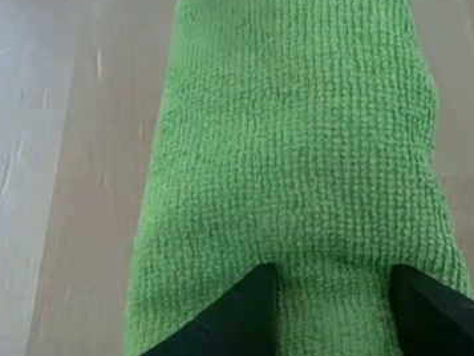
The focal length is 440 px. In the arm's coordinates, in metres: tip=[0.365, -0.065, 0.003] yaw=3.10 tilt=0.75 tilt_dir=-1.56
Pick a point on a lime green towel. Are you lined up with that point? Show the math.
Lime green towel: pixel (294, 186)
Spot straight below the gripper: (329, 294)
Gap right in the picture ≈ -0.009 m
Gap up in the picture ≈ 0.024 m
Picture right, in the arm's axes = (cos(yaw), sin(yaw)) = (cos(3.10), sin(3.10)) = (-0.999, 0.042)
Picture up, in the arm's axes = (-sin(yaw), cos(yaw)) = (-0.042, -0.999)
Move = gap right × picture right + gap up × picture up = -0.009 × (-0.999, 0.042) + 0.024 × (-0.042, -0.999) = (0.008, -0.024) m
New position = tip + move = (0.365, -0.065) + (0.008, -0.024) = (0.373, -0.089) m
Distance to move = √(0.008² + (-0.024)²) = 0.025 m
Lined up (within 0.02 m)? 0.025 ≥ 0.02, so no
